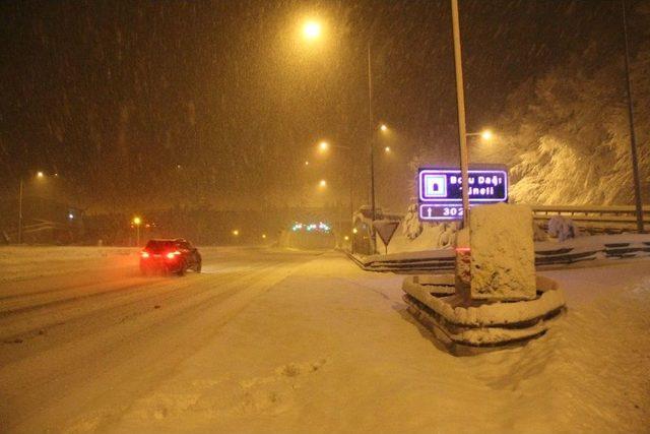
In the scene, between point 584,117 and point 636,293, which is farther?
point 584,117

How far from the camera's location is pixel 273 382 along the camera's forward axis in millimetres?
5906

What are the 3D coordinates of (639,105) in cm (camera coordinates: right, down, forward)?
(1808, -643, 2977)

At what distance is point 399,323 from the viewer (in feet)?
31.1

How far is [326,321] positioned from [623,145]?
2807cm

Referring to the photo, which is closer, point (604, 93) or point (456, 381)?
point (456, 381)

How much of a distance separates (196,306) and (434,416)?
915 centimetres

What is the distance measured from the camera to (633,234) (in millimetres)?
18891

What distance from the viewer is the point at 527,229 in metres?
7.46

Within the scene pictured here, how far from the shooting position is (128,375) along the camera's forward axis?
6.24 metres

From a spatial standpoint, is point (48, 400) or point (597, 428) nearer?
point (597, 428)

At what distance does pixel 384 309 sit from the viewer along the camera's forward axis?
11.2 m

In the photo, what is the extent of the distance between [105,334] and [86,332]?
428mm

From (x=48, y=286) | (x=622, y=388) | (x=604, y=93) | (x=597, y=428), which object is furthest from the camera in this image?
(x=604, y=93)

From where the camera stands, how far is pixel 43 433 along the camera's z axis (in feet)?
14.5

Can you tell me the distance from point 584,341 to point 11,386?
662 cm

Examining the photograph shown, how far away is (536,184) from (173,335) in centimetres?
3475

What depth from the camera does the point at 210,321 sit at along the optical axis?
33.7 feet

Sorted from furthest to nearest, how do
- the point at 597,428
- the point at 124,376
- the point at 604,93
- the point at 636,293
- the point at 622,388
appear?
the point at 604,93
the point at 636,293
the point at 124,376
the point at 622,388
the point at 597,428

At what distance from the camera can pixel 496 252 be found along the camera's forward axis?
758 cm

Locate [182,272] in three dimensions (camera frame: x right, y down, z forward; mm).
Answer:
(-6361, 2490, 23062)

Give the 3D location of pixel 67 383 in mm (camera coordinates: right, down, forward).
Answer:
(-2949, 1908, 5926)

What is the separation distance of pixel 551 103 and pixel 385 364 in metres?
34.8
